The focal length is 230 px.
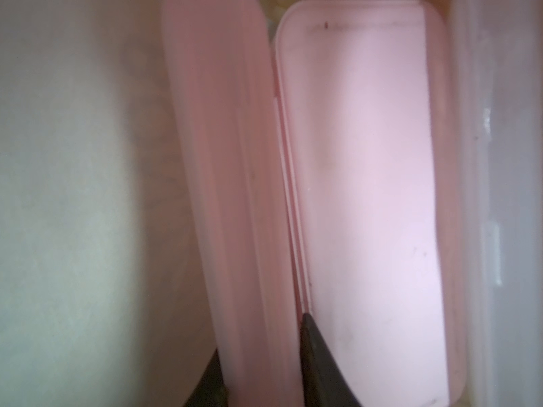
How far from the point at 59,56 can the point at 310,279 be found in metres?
0.116

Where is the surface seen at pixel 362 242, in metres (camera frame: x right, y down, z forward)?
(0.041, 0.016, 0.104)

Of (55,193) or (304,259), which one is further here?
(304,259)

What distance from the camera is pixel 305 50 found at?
91 millimetres

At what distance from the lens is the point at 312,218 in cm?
10.0

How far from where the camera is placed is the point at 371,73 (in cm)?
9.3

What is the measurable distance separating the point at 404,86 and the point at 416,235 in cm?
6.1

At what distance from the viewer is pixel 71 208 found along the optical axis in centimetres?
6.8

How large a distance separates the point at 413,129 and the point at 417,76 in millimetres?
20

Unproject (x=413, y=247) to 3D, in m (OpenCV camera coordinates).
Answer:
(0.066, 0.019, 0.108)

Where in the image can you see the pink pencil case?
[226, 176]

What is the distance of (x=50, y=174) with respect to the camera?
6.5 cm

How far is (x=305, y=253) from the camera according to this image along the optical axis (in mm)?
101

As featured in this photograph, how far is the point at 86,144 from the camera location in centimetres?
7.1

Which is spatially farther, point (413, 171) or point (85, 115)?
point (413, 171)

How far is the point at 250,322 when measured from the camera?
7.7cm

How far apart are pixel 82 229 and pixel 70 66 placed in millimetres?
48

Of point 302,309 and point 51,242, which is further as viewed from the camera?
point 302,309
